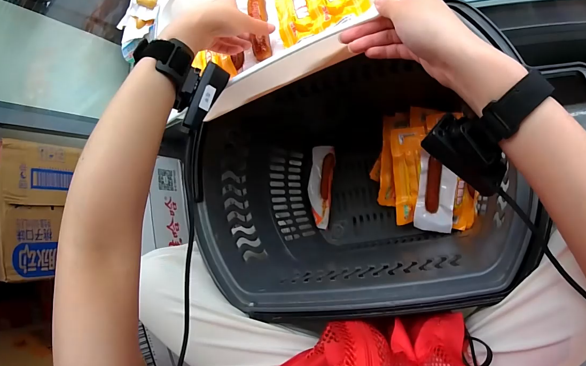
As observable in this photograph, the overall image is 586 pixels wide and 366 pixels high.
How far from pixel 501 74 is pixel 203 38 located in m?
0.276

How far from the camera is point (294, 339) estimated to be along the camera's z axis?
42.3 cm

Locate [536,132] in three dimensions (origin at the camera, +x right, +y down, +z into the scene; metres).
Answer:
(0.153, -0.034, 0.167)

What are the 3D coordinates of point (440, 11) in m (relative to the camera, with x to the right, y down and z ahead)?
(0.097, -0.125, 0.194)

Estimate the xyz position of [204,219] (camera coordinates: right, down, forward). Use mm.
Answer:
(-144, 56, 514)

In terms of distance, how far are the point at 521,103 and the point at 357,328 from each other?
305mm

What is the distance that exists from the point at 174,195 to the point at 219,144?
22.3 centimetres

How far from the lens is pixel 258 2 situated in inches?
16.11

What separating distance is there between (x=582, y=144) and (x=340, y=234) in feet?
2.020

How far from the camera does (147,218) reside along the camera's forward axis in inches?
24.45

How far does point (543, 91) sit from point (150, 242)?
66.7 cm

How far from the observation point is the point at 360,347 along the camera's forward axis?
322mm

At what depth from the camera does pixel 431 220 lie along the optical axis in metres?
0.572

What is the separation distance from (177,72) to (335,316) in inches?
12.94

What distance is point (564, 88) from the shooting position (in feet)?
1.567

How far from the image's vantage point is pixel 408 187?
0.605m

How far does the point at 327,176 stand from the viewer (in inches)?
29.47

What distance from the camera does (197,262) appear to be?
487 millimetres
